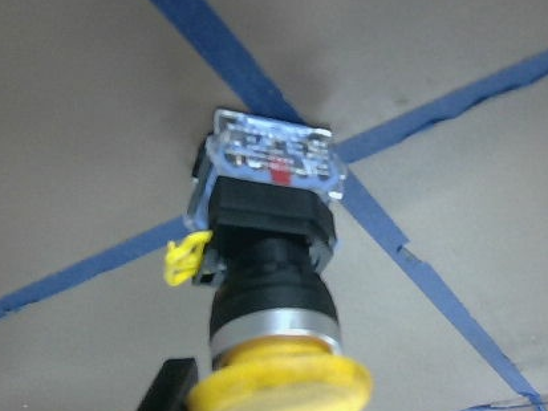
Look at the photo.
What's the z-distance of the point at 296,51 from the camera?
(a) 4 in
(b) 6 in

(b)

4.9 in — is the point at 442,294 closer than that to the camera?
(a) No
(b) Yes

(a)

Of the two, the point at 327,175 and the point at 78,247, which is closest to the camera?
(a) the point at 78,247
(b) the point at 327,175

(b)

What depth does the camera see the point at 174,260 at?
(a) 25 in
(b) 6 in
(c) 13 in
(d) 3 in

(b)

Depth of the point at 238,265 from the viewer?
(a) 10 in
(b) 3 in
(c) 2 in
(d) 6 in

(d)

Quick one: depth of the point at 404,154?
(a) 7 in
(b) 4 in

(a)

